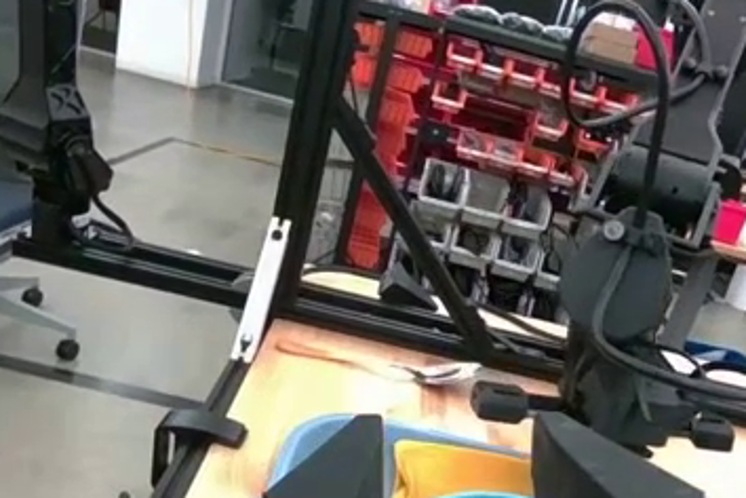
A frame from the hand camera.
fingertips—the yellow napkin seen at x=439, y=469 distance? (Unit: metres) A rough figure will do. 0.41
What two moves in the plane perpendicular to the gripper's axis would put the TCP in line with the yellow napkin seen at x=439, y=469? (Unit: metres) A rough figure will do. 0.03 right, then 0.22 down
